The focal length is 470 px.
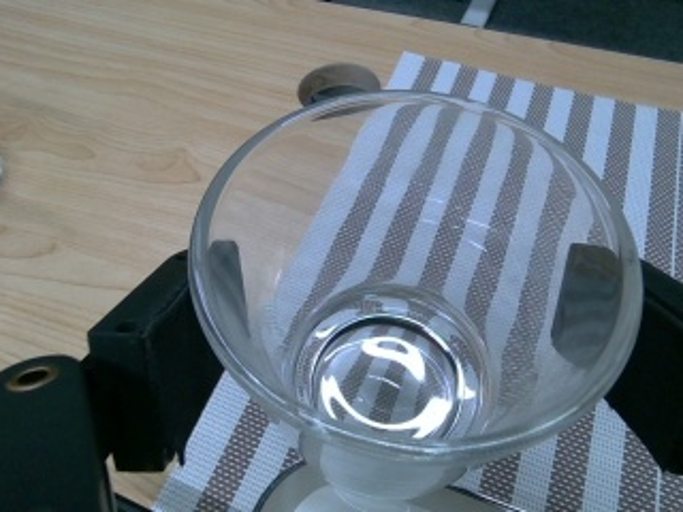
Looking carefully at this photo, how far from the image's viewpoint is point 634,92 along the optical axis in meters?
0.258

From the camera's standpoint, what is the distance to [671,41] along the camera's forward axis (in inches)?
48.95

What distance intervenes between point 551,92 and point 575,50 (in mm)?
46

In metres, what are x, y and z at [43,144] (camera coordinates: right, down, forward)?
(-0.171, -0.065, 0.273)

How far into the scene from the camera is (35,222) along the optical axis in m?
0.242

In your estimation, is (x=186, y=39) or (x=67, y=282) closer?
(x=67, y=282)

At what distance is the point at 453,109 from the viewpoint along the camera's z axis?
3.54 inches

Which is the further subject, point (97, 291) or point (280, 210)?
point (97, 291)

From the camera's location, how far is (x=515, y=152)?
89 mm

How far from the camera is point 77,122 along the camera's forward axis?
0.281 m

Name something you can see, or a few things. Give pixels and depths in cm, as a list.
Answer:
- striped mat [681,180]: 22.3 cm

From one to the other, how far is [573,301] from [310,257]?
0.060 meters

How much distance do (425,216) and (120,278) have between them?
0.545ft

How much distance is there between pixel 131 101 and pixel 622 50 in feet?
4.587

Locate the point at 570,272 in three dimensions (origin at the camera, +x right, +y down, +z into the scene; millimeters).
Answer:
(43, 3, 86)

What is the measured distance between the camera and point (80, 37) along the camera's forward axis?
330mm

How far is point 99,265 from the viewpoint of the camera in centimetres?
22.5

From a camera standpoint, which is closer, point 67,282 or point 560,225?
point 560,225
